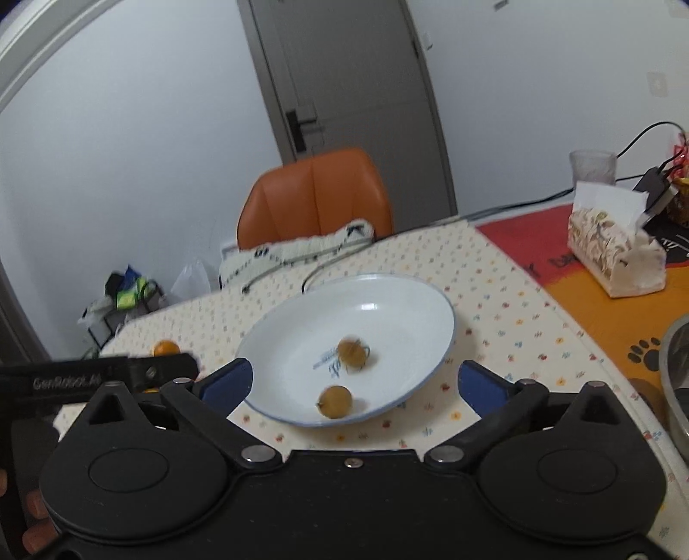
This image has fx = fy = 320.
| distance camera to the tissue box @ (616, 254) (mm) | 241 |
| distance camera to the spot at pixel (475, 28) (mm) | 856 |
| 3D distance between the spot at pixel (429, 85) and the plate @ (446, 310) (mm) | 1645 |
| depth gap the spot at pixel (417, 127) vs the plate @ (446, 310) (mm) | 1293 |
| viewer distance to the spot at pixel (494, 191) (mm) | 1264 |
